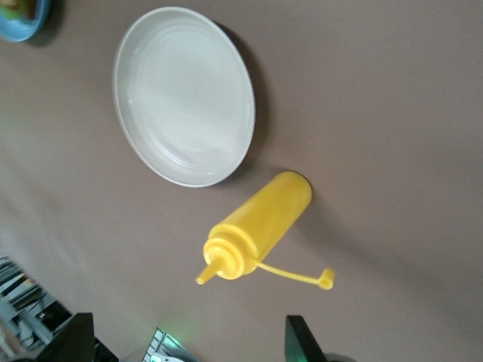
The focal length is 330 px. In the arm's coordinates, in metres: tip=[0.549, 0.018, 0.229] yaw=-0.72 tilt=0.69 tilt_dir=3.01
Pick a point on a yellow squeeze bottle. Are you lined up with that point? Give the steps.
Yellow squeeze bottle: at (237, 247)
Where the gripper would land if lowered straight down: (328, 174)
Gap right in the picture ≈ -0.020 m
Gap up in the picture ≈ -0.011 m
Picture right, in the arm's axes = (cos(yaw), sin(yaw)) = (cos(-0.72), sin(-0.72)) = (0.752, -0.659)
Picture up, in the arm's axes = (-sin(yaw), cos(yaw)) = (0.659, 0.752)
Move = gap right × picture right + gap up × picture up = -0.020 × (0.752, -0.659) + (-0.011) × (0.659, 0.752) = (-0.022, 0.005) m
Target = tip + move = (0.549, 0.018) + (-0.022, 0.005) = (0.527, 0.023) m
Distance to move = √((-0.022)² + 0.005²) = 0.023 m
Lined up (within 0.02 m)? 0.023 ≥ 0.02, so no
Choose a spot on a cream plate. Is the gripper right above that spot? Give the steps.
Cream plate: at (184, 99)
Where the gripper would land if lowered straight down: (328, 174)
Gap right in the picture ≈ -0.177 m
Gap up in the picture ≈ 0.060 m
Picture right, in the arm's axes = (cos(yaw), sin(yaw)) = (cos(-0.72), sin(-0.72)) = (0.752, -0.659)
Picture up, in the arm's axes = (-sin(yaw), cos(yaw)) = (0.659, 0.752)
Move = gap right × picture right + gap up × picture up = -0.177 × (0.752, -0.659) + 0.060 × (0.659, 0.752) = (-0.094, 0.162) m
Target = tip + move = (0.549, 0.018) + (-0.094, 0.162) = (0.455, 0.180) m
Distance to move = √((-0.094)² + 0.162²) = 0.187 m
Lined up (within 0.02 m)? 0.187 ≥ 0.02, so no
